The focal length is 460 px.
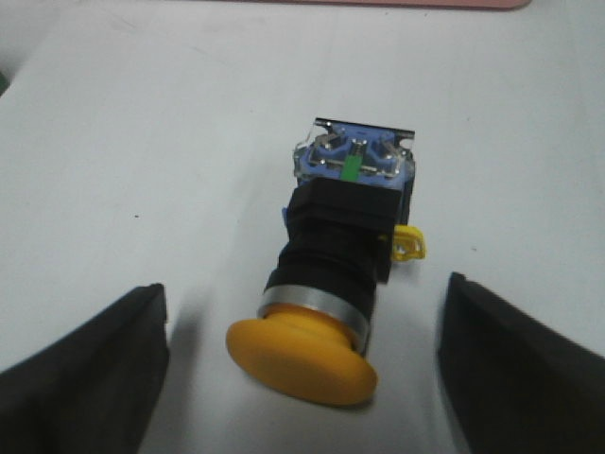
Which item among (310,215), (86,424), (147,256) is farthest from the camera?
(147,256)

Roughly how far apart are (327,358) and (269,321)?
0.63 inches

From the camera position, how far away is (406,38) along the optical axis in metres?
0.213

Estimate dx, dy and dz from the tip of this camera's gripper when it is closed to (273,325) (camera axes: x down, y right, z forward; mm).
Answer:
(-6, -6, -10)

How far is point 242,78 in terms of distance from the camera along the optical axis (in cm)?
20.9

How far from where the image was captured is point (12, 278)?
6.27 inches

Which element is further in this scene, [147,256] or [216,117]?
[216,117]

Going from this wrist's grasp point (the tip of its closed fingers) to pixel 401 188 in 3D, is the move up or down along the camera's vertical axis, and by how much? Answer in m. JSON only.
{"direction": "up", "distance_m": 0.038}

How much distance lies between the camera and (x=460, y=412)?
0.384 feet

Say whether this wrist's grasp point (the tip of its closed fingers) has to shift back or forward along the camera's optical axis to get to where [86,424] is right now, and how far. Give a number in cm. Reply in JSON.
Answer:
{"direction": "back", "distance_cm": 3.3}

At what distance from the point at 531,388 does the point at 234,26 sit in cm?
20.6

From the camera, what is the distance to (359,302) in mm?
113

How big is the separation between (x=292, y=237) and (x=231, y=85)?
101mm

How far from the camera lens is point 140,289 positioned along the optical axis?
0.111 meters

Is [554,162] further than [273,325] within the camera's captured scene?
Yes

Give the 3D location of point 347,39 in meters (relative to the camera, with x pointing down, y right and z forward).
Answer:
(-0.078, 0.021, 0.217)

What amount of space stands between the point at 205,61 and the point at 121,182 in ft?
0.243

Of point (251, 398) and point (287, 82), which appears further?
point (287, 82)

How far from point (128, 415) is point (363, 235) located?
0.230 ft

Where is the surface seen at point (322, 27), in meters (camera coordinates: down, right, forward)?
(-0.086, 0.009, 0.224)

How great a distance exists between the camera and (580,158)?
16.6cm

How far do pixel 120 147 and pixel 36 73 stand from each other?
0.073 metres

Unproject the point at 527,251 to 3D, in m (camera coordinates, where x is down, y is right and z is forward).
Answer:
(0.014, 0.071, 0.148)

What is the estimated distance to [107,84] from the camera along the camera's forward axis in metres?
0.215

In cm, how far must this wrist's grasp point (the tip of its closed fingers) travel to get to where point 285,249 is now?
2.5

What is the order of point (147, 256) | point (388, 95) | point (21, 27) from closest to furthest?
point (147, 256) < point (388, 95) < point (21, 27)

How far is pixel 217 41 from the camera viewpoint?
226mm
